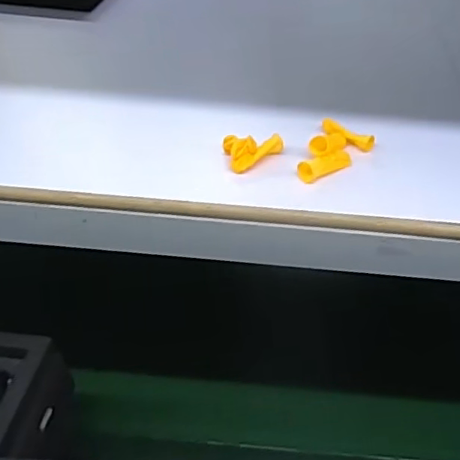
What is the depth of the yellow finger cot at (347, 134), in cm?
57.5
